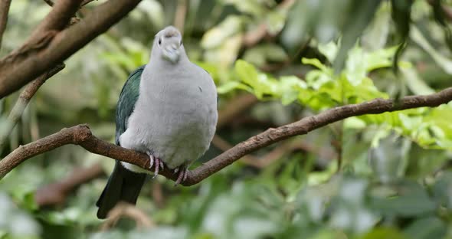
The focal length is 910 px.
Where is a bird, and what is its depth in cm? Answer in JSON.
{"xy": [162, 118], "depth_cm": 165.1}
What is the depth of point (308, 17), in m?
1.11
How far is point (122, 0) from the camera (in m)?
1.18
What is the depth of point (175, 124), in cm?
165.0
